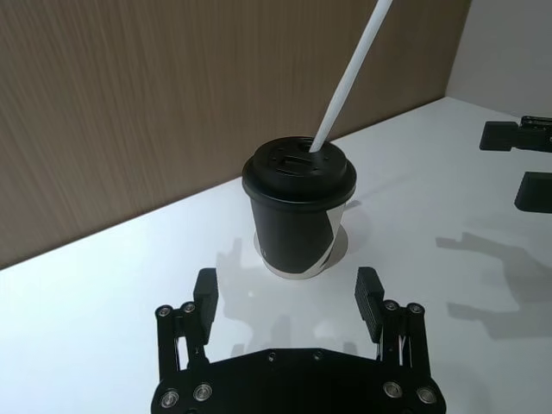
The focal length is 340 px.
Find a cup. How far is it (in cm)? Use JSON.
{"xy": [299, 189], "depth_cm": 24.3}
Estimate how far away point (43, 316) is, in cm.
27.7
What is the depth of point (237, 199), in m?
0.404
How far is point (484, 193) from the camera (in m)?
0.411
